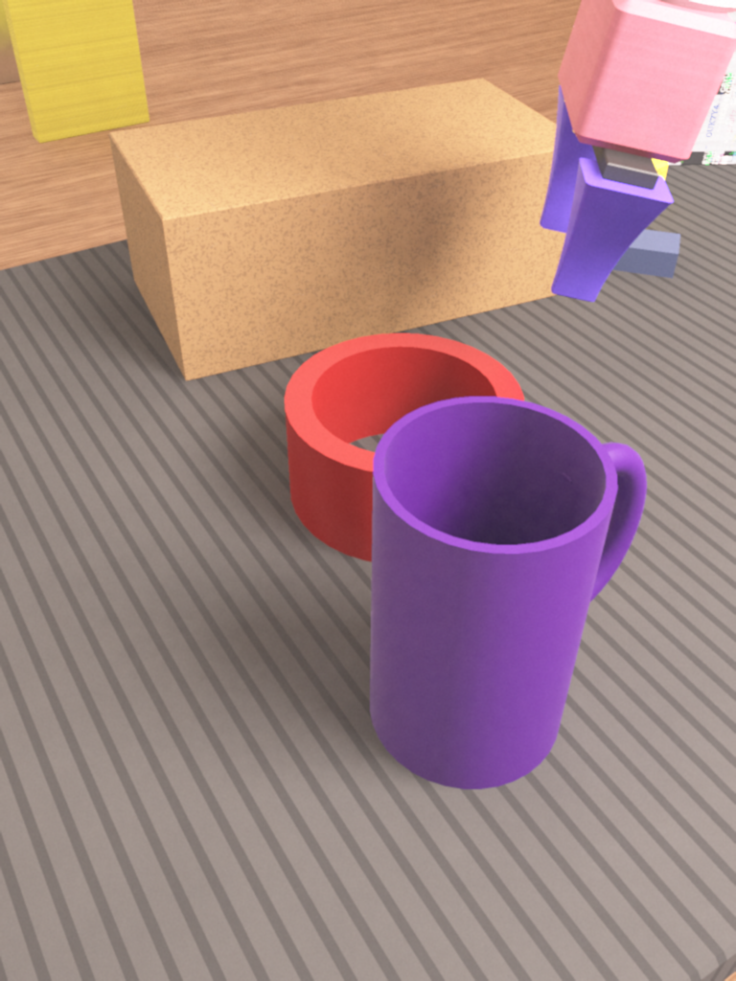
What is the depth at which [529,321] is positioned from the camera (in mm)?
519

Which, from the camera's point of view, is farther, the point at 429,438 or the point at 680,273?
the point at 680,273

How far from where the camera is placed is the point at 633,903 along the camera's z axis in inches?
10.83

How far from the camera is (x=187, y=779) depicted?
1.000 ft

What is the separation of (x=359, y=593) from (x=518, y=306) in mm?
237

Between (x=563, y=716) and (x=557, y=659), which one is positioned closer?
(x=557, y=659)

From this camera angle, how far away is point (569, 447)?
274 mm

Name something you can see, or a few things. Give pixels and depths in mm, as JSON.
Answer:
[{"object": "mug", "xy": [483, 605], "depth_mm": 244}]

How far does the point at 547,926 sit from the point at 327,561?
161 mm

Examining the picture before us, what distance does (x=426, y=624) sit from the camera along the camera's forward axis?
257mm

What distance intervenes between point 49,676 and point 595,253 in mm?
257

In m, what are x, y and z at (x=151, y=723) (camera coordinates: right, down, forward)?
(-0.074, 0.080, 0.321)

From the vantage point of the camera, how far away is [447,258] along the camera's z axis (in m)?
0.491

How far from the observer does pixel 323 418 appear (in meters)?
0.410

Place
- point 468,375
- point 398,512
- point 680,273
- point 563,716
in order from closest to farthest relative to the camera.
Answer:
point 398,512, point 563,716, point 468,375, point 680,273

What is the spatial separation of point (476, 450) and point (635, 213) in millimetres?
117

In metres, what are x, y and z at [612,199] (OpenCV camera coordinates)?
(0.087, -0.103, 0.332)

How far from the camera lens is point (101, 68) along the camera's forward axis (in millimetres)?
2620
